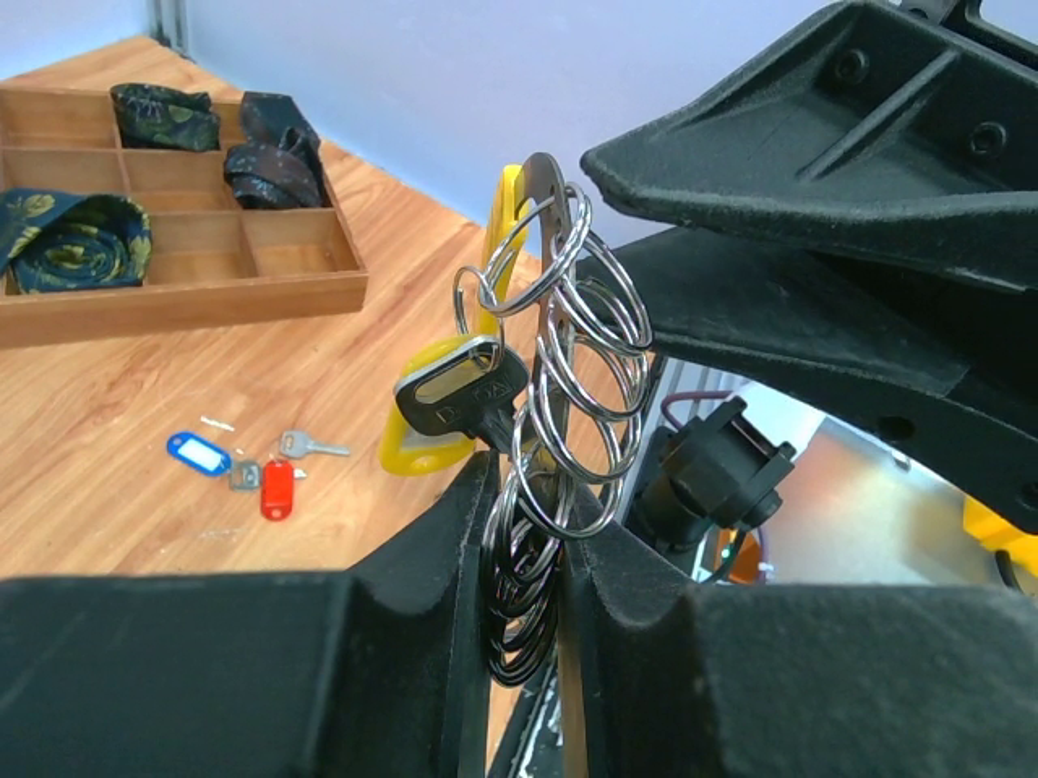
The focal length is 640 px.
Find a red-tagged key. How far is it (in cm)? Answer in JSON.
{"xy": [279, 474], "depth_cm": 46.8}
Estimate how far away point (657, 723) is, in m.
0.043
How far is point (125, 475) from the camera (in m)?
0.437
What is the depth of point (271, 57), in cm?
76.0
